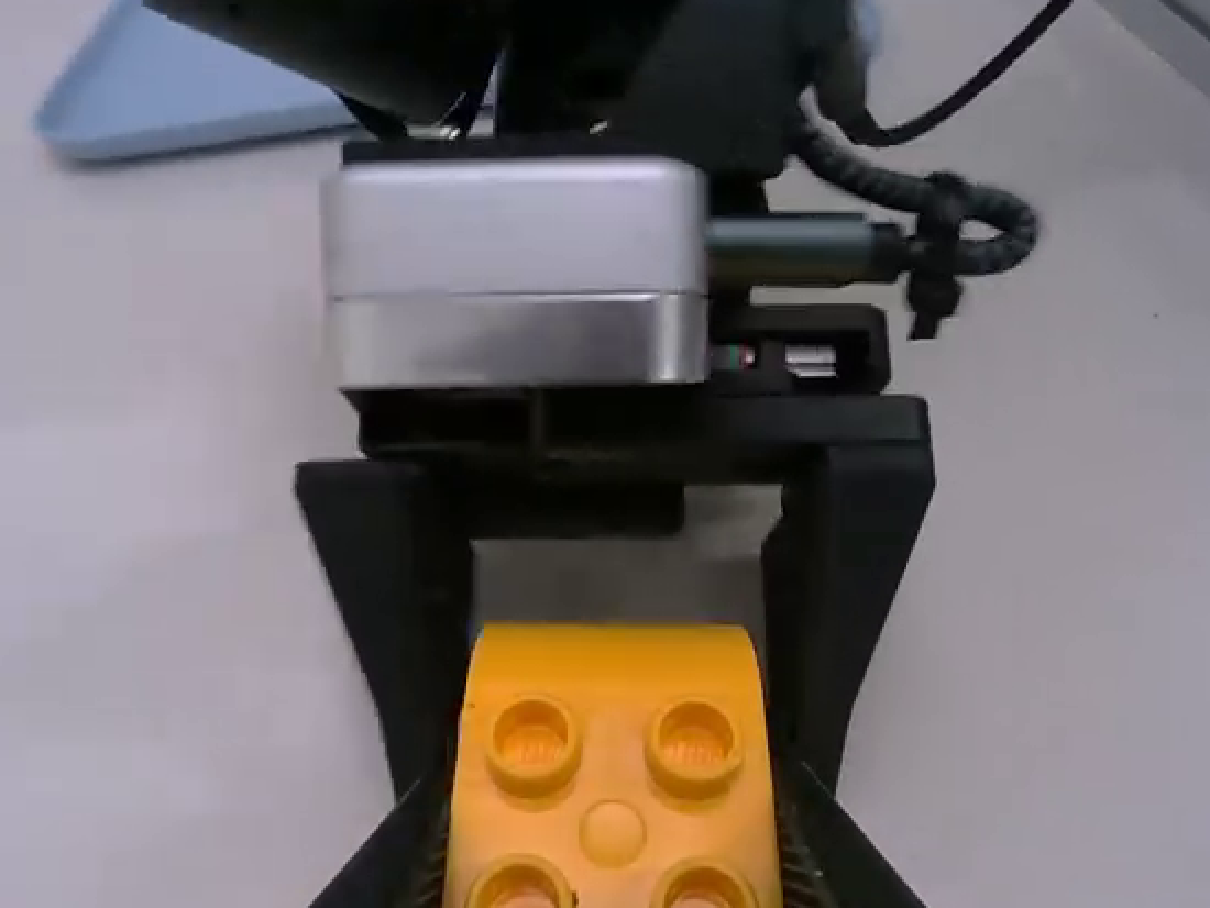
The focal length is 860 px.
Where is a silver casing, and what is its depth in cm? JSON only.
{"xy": [553, 271], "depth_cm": 9.1}
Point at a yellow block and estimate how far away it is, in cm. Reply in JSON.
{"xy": [612, 898], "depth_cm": 7.9}
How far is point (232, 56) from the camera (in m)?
0.43
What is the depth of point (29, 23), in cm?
48.3
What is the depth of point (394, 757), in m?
0.15
